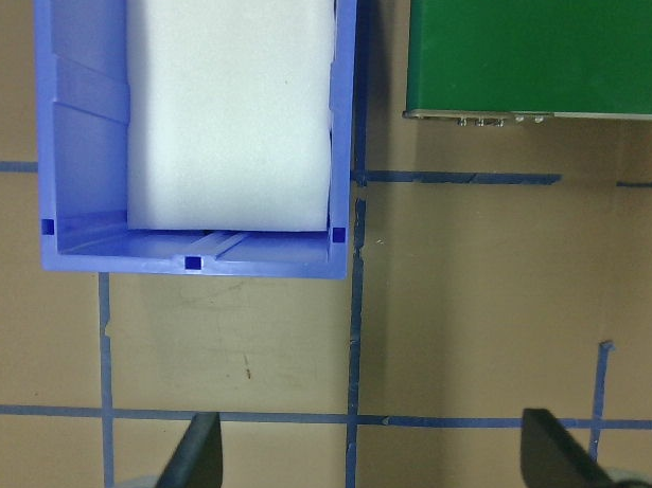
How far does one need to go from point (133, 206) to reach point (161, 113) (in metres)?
0.08

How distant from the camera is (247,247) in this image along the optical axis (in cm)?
37.7

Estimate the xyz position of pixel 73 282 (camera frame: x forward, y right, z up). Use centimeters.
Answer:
(46.6, -23.9, -3.6)

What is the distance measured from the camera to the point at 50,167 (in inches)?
12.56

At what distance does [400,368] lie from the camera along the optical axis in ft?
1.53

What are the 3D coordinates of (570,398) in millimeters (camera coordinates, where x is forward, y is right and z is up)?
(467, 235, -149)

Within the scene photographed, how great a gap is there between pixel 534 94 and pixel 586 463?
1.041ft

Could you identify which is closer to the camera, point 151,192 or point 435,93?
point 435,93

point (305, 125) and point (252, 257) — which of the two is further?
point (305, 125)

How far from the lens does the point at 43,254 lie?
1.054 ft

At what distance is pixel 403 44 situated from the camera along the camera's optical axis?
1.417ft

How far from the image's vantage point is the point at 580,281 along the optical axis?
0.45 metres

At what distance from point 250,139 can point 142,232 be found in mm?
122

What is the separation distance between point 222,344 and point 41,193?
21.6 centimetres

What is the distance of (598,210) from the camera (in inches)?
17.50

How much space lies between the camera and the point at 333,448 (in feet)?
1.57

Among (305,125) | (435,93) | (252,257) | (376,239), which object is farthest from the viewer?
(376,239)

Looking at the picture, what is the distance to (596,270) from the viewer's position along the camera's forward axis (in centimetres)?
45.1

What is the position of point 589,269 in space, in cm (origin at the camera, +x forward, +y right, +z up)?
(45.1, 24.4, -2.4)

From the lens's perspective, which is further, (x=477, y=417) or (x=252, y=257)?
(x=477, y=417)

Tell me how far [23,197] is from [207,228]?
185 mm

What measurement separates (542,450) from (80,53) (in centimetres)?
36.4

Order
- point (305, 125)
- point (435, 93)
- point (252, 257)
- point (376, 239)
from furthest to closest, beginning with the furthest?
point (376, 239) > point (305, 125) > point (435, 93) > point (252, 257)
